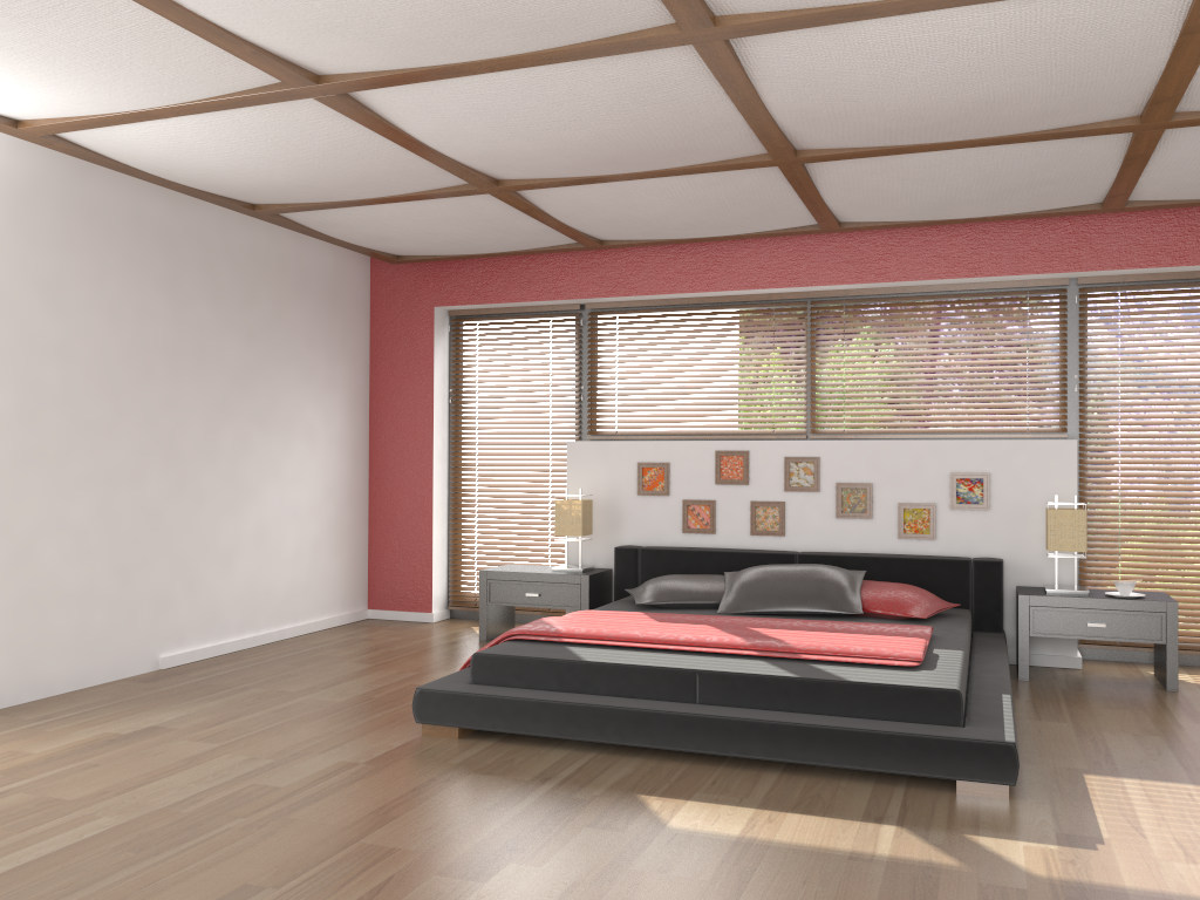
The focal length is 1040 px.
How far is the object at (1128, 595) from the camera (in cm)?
510.2
